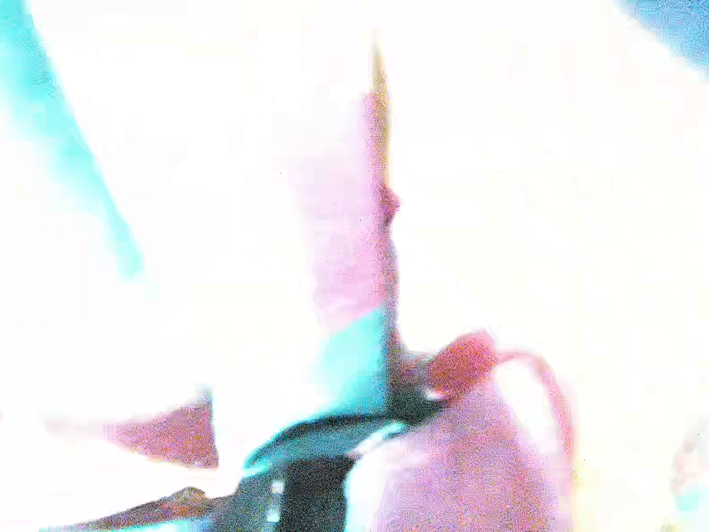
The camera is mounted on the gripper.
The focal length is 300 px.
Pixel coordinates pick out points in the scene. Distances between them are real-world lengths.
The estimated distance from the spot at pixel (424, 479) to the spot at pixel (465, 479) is 2.2 cm.
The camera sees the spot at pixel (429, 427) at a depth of 11.0 cm.
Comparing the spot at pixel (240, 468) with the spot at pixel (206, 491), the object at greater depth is the spot at pixel (206, 491).
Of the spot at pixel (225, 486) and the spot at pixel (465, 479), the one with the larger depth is the spot at pixel (465, 479).
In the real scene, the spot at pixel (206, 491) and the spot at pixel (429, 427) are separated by 11.0 cm, point to point.
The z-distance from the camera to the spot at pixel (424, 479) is 8.5 cm.
